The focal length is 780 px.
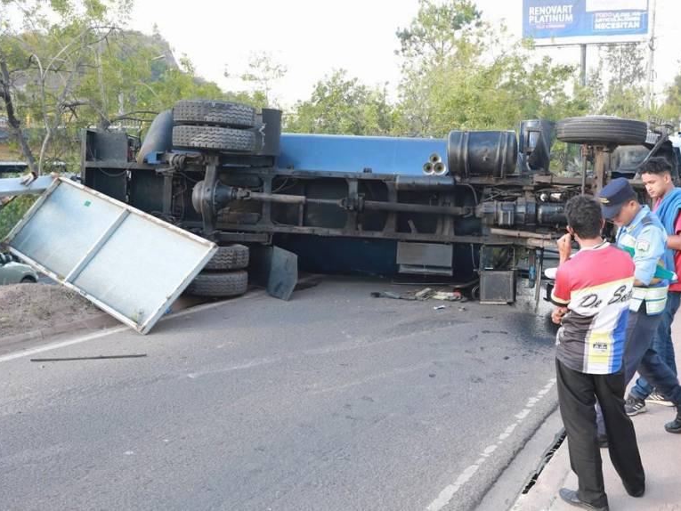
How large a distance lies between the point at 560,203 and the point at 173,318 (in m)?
4.91

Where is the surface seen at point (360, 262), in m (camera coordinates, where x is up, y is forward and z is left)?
(-0.10, 11.85, -0.30)

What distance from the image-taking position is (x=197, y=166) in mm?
10443

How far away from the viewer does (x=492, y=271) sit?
10328 millimetres

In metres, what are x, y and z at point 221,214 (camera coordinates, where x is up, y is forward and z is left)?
(0.57, 10.78, 1.63)

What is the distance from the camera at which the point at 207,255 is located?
855 centimetres

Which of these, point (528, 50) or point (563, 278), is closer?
point (563, 278)

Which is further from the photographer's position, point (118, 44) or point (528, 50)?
point (528, 50)

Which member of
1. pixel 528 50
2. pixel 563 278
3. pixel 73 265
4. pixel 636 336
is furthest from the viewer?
pixel 528 50

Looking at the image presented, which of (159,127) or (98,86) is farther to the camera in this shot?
(98,86)

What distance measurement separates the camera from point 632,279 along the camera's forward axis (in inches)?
157

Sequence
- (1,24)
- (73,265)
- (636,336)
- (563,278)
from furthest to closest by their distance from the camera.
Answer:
(1,24) → (73,265) → (636,336) → (563,278)

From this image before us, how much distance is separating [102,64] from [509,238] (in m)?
11.8

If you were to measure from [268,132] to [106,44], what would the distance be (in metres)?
9.35

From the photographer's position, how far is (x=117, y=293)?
8621 mm

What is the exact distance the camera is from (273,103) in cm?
2937

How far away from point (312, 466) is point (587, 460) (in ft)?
5.45

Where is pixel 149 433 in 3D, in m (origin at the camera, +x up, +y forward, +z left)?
(-1.19, 5.30, 1.29)

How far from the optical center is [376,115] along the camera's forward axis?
26.8 meters

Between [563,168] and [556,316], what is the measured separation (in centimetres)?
898

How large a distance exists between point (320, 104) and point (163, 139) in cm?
1680

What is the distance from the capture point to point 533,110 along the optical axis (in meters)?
25.6

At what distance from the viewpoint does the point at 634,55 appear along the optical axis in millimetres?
56864
